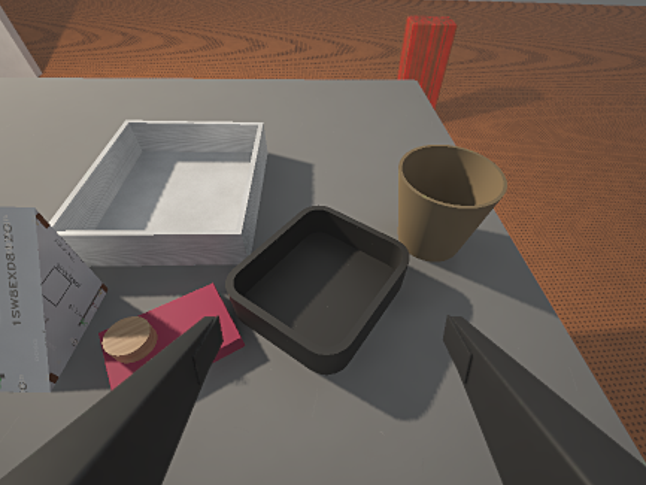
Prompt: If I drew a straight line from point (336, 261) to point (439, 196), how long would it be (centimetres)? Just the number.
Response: 13

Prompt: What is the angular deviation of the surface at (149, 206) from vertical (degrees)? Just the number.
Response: 90

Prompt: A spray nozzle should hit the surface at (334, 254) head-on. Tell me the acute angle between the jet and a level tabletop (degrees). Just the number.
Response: 90

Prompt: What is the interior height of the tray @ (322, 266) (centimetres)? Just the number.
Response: 3

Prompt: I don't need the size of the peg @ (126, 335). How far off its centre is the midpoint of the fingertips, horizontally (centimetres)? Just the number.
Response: 15

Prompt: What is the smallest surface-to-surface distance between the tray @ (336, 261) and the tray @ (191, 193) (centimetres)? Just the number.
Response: 2

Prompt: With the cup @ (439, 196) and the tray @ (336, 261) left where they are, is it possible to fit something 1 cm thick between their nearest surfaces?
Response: Yes.

